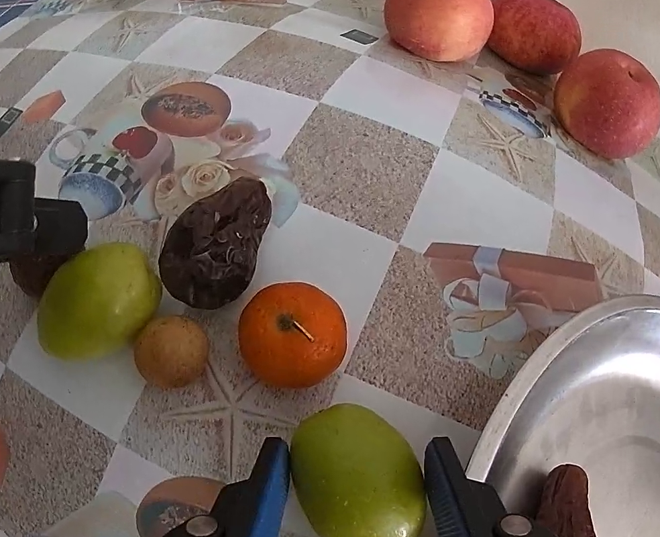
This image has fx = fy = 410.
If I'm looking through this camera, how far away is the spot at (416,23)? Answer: From the lens, the spot at (416,23) is about 9.0 in away.
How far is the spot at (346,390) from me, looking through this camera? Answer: Seen from the camera, the spot at (346,390) lies at a depth of 5.9 in.
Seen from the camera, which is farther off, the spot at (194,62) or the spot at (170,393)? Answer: Checking the spot at (194,62) against the spot at (170,393), the farther from the camera turns out to be the spot at (194,62).
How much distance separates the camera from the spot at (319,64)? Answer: The spot at (319,64) is at a depth of 9.1 in.
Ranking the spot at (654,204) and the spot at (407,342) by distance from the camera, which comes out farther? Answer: Checking the spot at (654,204) against the spot at (407,342), the farther from the camera turns out to be the spot at (654,204).
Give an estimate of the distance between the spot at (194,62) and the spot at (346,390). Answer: The distance of the spot at (194,62) from the spot at (346,390) is about 8.5 in.
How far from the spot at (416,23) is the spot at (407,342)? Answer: The actual distance between the spot at (407,342) and the spot at (416,23) is close to 8.0 in.
